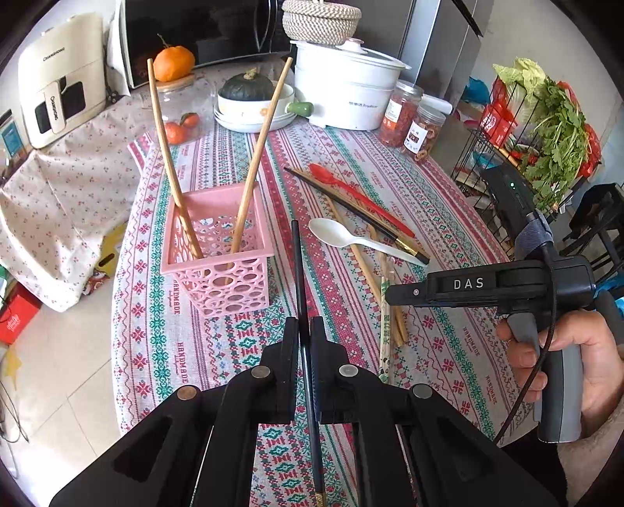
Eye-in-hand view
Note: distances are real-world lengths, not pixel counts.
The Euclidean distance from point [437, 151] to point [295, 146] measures 147 centimeters.
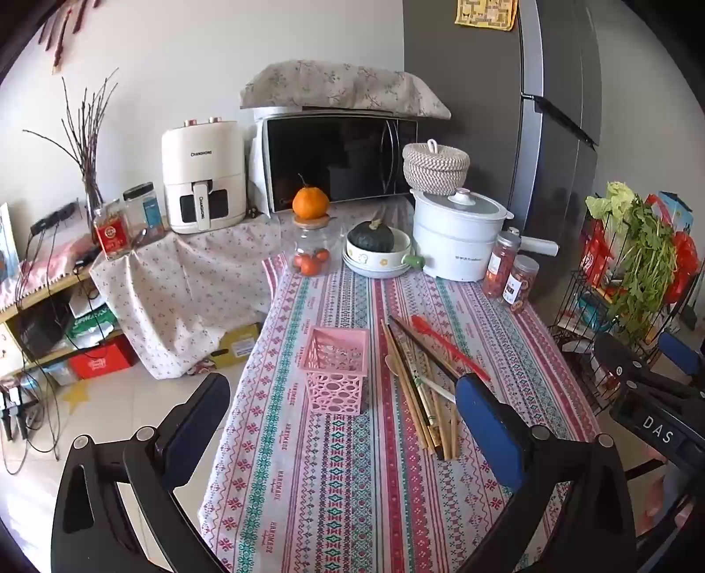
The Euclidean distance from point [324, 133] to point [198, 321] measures 62 centimeters.
